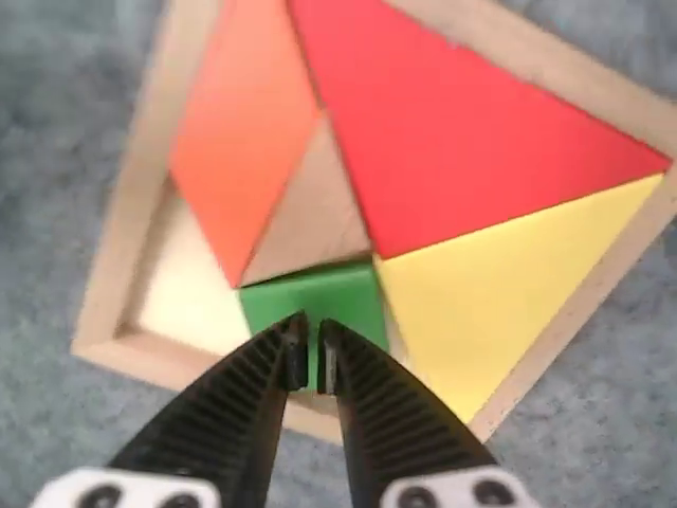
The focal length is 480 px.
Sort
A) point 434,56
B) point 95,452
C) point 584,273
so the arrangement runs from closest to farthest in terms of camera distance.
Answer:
point 434,56 → point 584,273 → point 95,452

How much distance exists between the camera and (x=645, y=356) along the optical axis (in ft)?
0.455

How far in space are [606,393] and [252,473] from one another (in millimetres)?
113

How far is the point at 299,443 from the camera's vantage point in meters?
0.155

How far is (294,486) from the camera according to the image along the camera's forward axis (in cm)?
16.4

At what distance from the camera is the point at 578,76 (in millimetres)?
98

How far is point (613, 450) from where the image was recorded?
15.5 centimetres

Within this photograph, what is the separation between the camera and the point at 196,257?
0.124 m

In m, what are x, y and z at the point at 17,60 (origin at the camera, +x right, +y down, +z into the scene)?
(-0.074, -0.043, 0.106)

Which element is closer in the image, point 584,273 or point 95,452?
point 584,273

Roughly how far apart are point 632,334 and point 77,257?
154mm

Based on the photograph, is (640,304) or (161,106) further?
(640,304)

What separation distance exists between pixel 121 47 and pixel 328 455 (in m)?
0.130

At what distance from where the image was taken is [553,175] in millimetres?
106

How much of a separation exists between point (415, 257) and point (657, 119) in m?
0.060

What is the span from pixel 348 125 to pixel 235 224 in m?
0.035

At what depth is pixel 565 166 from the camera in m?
0.105

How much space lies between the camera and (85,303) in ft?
0.404

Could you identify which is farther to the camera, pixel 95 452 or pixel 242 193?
pixel 95 452

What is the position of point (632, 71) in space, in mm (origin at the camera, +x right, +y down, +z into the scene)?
(63, -41, 106)

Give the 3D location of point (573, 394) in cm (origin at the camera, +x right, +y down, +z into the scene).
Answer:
(6.8, 4.2, 14.5)

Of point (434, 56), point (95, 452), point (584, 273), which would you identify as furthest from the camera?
point (95, 452)

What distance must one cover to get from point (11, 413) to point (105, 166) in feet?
0.305
